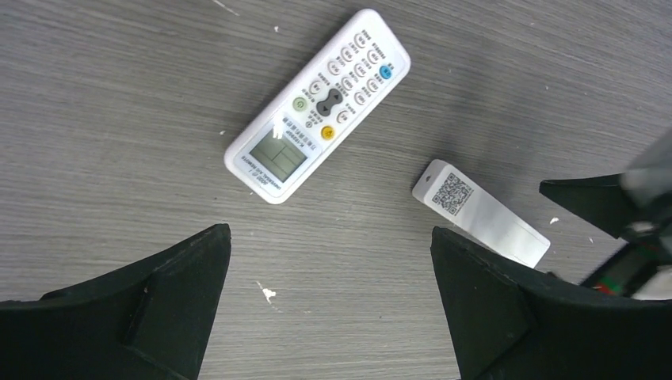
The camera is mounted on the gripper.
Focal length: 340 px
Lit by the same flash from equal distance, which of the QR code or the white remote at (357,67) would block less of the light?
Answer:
the QR code
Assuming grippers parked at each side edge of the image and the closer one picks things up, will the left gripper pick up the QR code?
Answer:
no
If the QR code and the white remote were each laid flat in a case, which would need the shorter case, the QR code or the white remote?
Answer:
the QR code
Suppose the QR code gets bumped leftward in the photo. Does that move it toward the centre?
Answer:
yes
